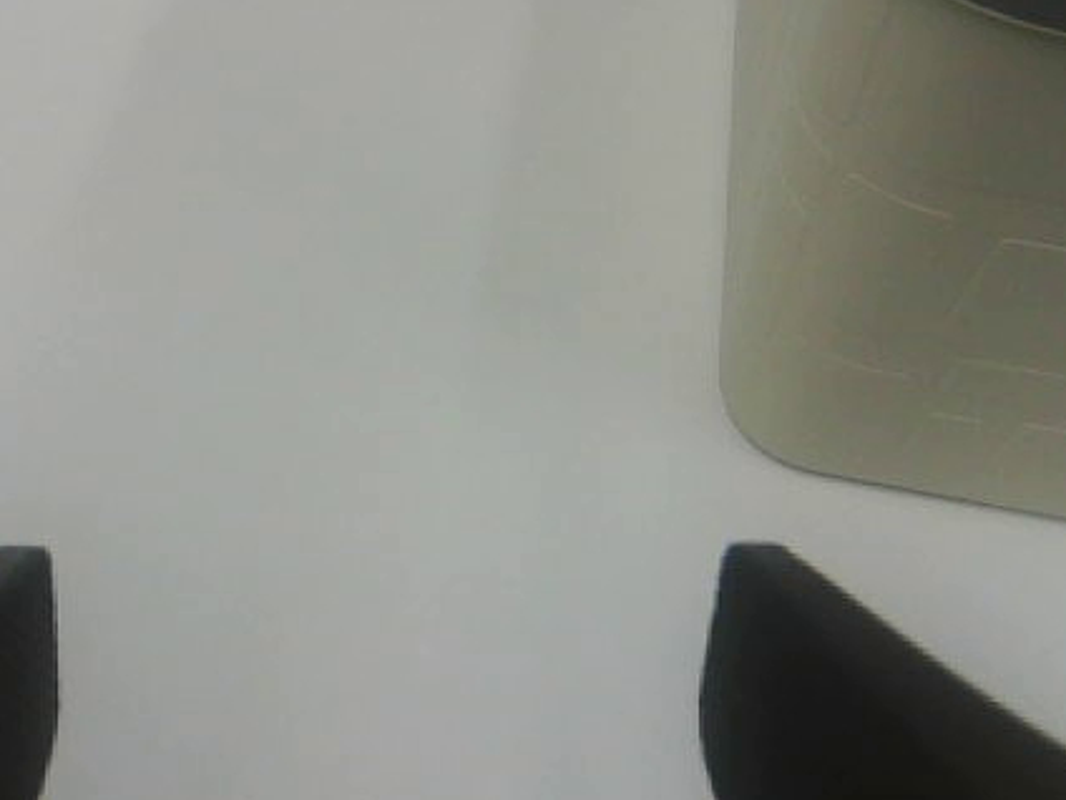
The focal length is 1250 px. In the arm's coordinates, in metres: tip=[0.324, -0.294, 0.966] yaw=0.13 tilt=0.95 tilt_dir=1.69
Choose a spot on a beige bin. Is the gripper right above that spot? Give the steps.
Beige bin: at (959, 225)
Going straight down, the gripper lands: below the image
Gap right in the image ≈ 0.147 m
Gap up in the image ≈ 0.146 m
Image right, in the arm's axes = (cos(yaw), sin(yaw)) = (cos(0.13), sin(0.13)) = (0.992, 0.130)
Image up, in the arm's axes = (-sin(yaw), cos(yaw)) = (-0.130, 0.992)
Move = gap right · image right + gap up · image up = 0.147 · (0.992, 0.130) + 0.146 · (-0.130, 0.992) = (0.127, 0.164) m
Target = tip + move = (0.324, -0.294) + (0.127, 0.164) = (0.451, -0.130) m
Distance to move = √(0.127² + 0.164²) = 0.207 m
Lined up (within 0.02 m)? 0.207 ≥ 0.02, so no
